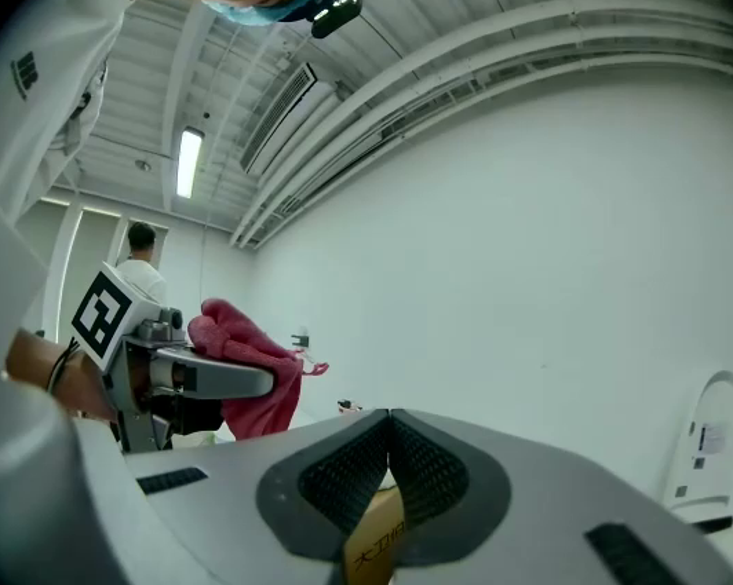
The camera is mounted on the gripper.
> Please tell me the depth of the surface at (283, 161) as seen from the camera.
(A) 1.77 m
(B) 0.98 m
A
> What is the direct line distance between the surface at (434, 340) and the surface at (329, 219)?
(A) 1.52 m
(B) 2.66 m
A
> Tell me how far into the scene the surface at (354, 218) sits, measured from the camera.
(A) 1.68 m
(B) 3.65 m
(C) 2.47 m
A
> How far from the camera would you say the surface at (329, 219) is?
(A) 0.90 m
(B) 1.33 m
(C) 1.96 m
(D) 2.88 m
C
